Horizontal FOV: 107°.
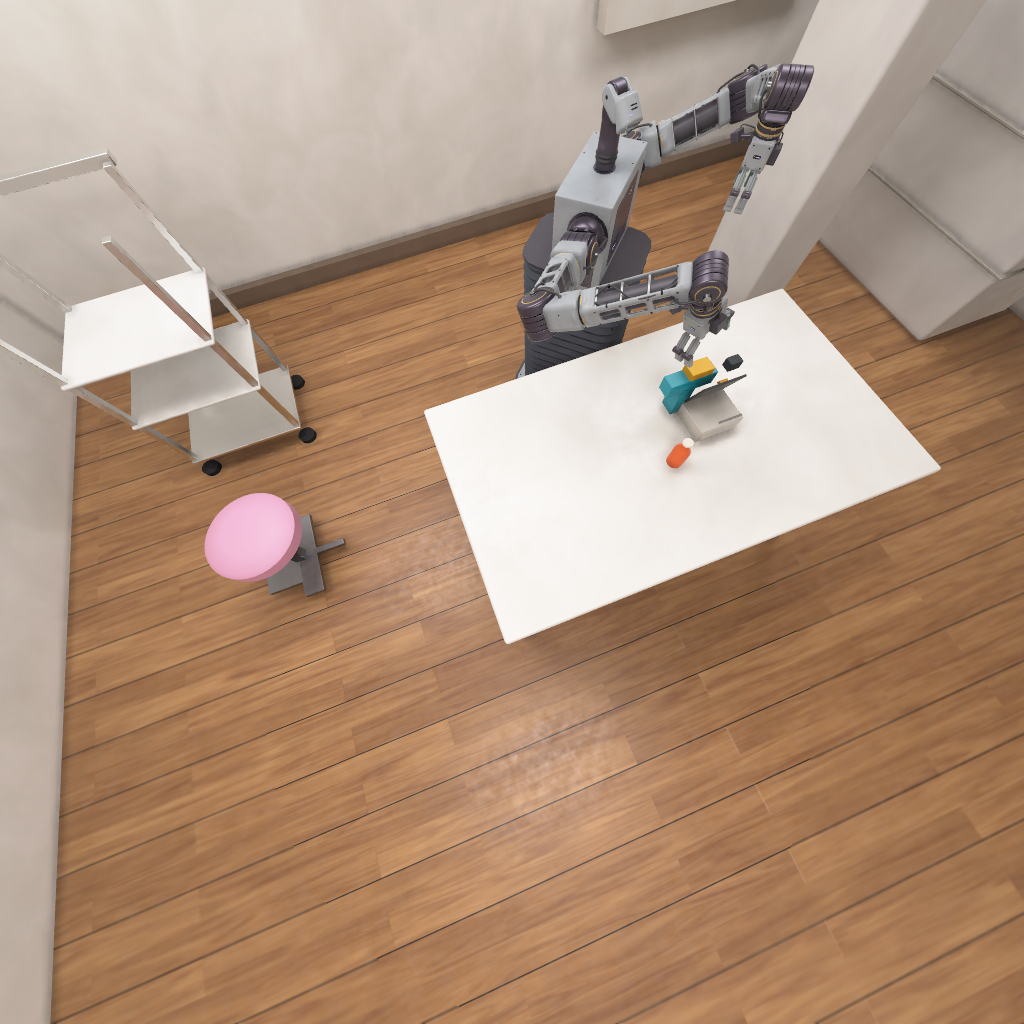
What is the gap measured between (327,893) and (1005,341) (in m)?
4.804

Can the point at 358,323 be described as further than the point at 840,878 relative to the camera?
Yes

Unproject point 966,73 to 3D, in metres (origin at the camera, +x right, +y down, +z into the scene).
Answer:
(2.241, -2.162, 1.868)

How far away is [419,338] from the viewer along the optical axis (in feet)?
8.607

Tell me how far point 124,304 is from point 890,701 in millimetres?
3960

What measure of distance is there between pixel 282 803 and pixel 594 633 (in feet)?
5.346

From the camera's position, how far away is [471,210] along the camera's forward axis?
2846 millimetres

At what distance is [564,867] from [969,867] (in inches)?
64.32

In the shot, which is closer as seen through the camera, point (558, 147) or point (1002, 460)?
point (1002, 460)

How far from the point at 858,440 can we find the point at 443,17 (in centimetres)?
288.0

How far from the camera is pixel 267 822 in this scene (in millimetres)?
1695

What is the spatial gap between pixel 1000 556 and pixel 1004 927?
158.1 cm

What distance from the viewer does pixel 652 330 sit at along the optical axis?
8.385ft

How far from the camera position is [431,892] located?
1.584 meters

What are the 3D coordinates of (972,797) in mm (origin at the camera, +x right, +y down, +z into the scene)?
(1959, 1214, 1612)

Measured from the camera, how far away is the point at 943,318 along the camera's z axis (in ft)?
7.434

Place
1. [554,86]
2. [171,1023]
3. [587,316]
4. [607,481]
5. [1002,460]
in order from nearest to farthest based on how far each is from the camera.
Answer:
[587,316], [607,481], [171,1023], [1002,460], [554,86]

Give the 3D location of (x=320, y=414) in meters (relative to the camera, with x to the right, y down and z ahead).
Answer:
(-1.234, -0.628, 2.442)

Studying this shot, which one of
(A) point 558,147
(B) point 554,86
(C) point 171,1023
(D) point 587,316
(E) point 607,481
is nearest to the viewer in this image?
(D) point 587,316

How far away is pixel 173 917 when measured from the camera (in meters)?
1.594

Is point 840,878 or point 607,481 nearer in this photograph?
point 607,481

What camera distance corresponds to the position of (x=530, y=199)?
113.89 inches

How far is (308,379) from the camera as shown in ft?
8.346
